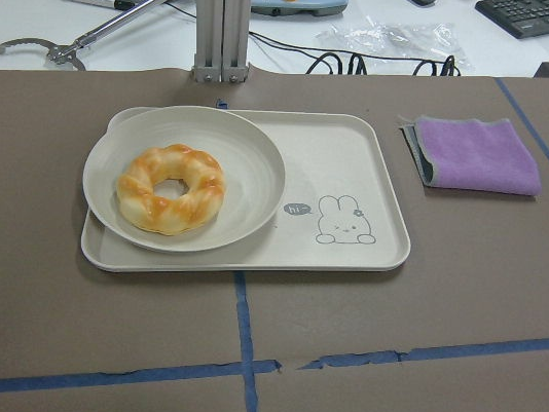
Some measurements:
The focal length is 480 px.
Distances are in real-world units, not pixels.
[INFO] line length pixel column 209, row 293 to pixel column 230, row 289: 2 centimetres.
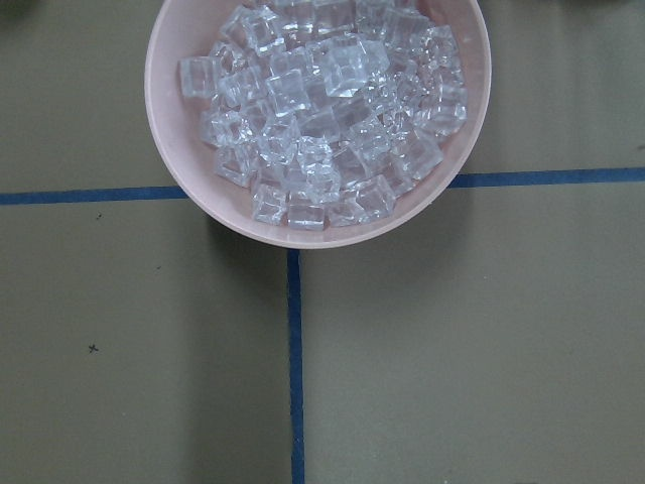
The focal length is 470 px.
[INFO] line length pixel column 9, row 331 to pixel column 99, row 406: 10 centimetres.
